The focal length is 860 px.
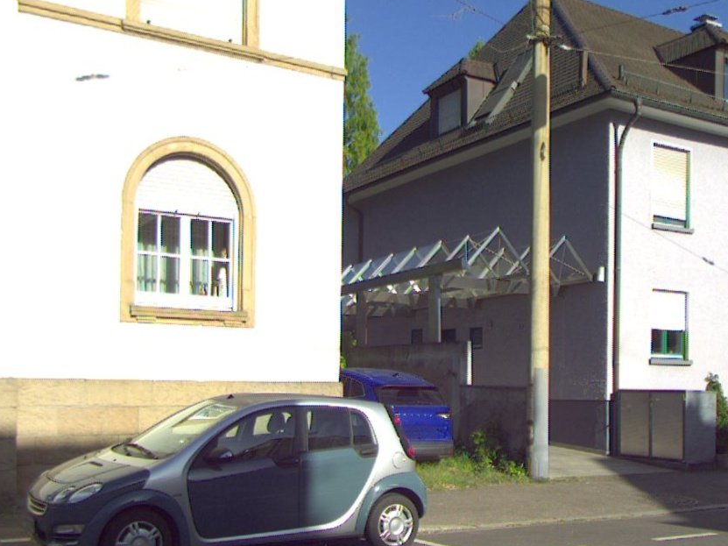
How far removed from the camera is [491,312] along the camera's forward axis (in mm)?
20710

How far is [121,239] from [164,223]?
1.18 meters

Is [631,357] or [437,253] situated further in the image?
[437,253]

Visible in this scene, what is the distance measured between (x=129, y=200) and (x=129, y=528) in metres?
5.09

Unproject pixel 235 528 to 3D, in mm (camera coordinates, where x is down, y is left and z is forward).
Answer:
(2161, 1138, 7406)

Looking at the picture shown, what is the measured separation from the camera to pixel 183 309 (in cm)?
1103

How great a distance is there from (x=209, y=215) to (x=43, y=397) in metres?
3.17

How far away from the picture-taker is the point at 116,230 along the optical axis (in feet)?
35.4

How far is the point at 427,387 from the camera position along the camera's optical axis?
1398 cm

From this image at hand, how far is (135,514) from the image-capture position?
23.1 feet

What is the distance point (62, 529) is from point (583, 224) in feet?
44.8

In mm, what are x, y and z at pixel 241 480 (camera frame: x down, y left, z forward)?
(1741, 1073, 7402)

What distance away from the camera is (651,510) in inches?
450

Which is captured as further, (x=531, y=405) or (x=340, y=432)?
(x=531, y=405)

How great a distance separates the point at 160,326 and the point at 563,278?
33.0 ft

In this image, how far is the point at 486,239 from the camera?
21.1 m

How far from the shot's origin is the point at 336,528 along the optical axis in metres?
7.97

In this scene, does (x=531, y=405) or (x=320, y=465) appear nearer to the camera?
(x=320, y=465)

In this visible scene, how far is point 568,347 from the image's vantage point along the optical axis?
60.1 ft

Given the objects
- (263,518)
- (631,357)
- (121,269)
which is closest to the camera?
(263,518)

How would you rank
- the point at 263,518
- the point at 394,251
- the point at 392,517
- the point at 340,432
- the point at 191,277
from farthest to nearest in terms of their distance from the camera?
the point at 394,251 > the point at 191,277 > the point at 340,432 > the point at 392,517 > the point at 263,518

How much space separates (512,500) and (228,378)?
13.8 feet

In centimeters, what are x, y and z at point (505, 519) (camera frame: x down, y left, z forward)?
(292, -175, 1042)
